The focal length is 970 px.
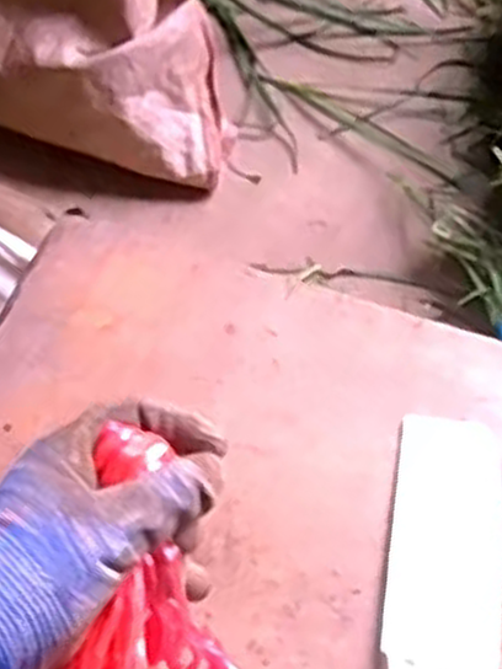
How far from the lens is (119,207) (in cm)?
110.6

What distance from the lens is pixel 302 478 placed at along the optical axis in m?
0.661

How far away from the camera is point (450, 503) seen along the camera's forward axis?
649 mm

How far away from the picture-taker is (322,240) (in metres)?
1.095

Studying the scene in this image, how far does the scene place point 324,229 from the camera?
110.3 centimetres

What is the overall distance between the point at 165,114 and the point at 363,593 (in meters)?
0.629

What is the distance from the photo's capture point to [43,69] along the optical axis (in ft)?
3.450

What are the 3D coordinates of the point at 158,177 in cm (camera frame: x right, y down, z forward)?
(-10.3, -17.3, 108.3)

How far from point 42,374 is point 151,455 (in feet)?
1.108

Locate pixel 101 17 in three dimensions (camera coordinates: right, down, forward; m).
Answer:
(-0.158, -0.335, 1.045)

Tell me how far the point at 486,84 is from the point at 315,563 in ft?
2.553

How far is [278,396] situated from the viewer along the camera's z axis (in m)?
0.697

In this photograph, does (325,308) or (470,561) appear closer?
(470,561)

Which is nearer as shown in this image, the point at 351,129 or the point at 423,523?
the point at 423,523

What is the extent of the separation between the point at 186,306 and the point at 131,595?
0.381 metres

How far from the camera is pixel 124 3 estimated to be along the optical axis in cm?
103.8

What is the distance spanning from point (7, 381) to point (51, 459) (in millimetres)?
330

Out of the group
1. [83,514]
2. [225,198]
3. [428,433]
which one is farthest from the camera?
[225,198]

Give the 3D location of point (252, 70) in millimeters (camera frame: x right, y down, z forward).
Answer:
(3, -327, 1215)

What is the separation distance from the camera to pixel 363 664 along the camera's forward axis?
0.591 meters

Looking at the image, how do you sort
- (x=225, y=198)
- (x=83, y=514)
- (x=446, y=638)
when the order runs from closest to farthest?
(x=83, y=514) < (x=446, y=638) < (x=225, y=198)

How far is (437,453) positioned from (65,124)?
591 mm

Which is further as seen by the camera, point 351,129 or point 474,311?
point 351,129
